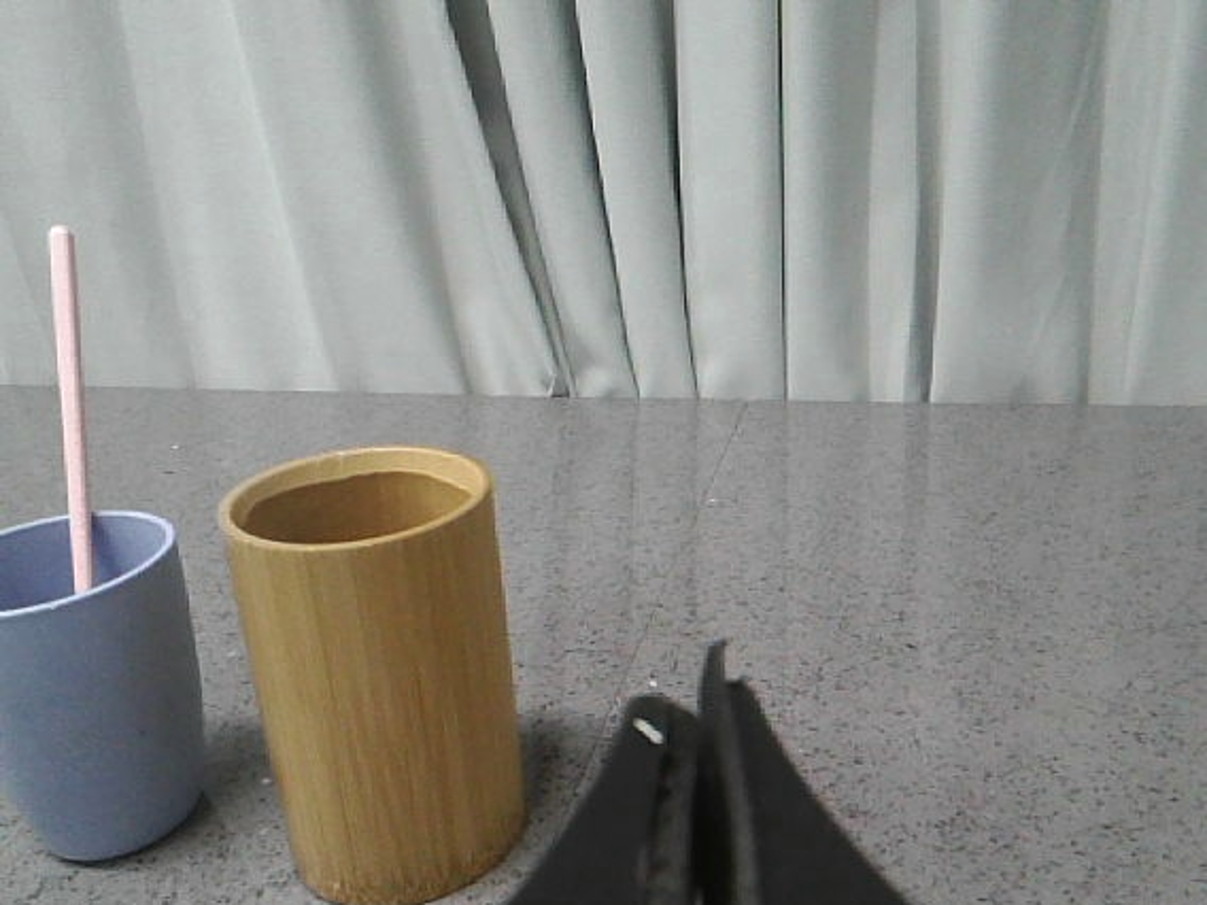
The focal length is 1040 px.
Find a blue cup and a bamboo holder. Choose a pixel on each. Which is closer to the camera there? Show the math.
Blue cup: pixel (100, 695), depth ≈ 33.8 cm
Bamboo holder: pixel (366, 557), depth ≈ 29.5 cm
Compare the depths: 29.5 < 33.8
Answer: bamboo holder
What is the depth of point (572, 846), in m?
0.082
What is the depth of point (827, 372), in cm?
80.4
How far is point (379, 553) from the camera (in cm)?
29.6
